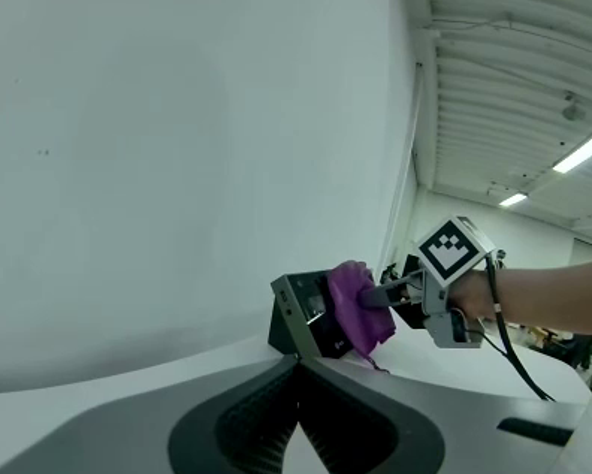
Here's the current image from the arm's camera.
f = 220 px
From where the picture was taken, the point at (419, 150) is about 327 centimeters away.
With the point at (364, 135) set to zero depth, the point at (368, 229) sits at 37 centimeters.
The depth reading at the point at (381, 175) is 117 centimeters.
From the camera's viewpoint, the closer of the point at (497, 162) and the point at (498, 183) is the point at (497, 162).
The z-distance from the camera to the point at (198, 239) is 33 centimeters.
